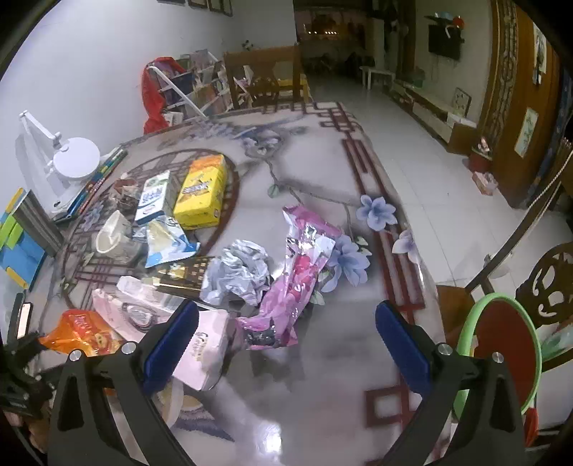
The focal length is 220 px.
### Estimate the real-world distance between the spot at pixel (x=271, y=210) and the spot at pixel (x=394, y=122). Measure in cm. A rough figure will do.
Approximately 275 centimetres.

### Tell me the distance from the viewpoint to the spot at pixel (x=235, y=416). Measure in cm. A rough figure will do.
Its depth is about 15 centimetres.

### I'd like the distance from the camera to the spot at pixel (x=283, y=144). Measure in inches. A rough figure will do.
Estimated at 16 inches.

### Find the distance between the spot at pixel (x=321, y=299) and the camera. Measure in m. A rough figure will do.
About 0.21 metres.

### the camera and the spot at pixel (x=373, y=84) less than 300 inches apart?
Yep

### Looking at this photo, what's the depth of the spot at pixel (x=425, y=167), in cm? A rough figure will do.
Estimated at 160 centimetres.

